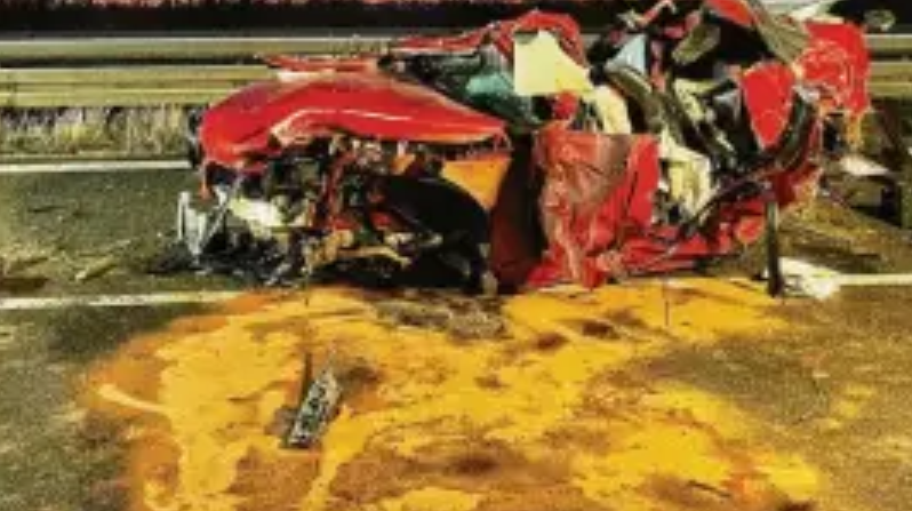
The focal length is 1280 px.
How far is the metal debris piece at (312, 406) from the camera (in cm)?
407.0
